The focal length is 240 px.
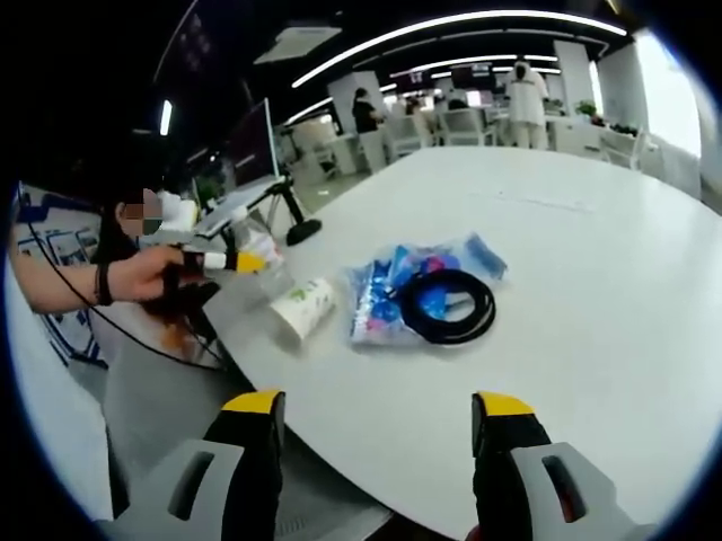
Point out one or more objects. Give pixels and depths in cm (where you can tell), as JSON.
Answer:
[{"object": "cup", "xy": [304, 308], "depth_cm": 28.8}, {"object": "cable", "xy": [448, 306]}, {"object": "blue packet", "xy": [390, 289], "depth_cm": 28.9}, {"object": "bottle", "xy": [263, 254], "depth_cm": 33.0}]

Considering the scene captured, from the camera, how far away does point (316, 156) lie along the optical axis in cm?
405.2

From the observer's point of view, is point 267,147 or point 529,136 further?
point 529,136

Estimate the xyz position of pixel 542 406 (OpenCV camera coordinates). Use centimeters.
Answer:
(15.4, 11.3, 15.4)

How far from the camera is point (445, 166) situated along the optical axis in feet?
2.41

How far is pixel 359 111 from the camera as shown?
273.6 centimetres

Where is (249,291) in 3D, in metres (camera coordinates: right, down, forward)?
(-0.258, 0.021, 0.460)

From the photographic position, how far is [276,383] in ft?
0.87

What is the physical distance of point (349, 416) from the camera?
21.1 centimetres

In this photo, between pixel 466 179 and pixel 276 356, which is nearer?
pixel 276 356

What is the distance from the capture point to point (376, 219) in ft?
1.74

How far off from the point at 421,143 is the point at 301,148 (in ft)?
8.72

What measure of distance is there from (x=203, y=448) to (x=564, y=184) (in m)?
0.76

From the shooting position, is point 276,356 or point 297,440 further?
point 276,356

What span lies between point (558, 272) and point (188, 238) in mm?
511

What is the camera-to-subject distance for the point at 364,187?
76.1 centimetres

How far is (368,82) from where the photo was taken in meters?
3.14

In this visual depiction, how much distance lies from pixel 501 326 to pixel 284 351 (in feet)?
0.91
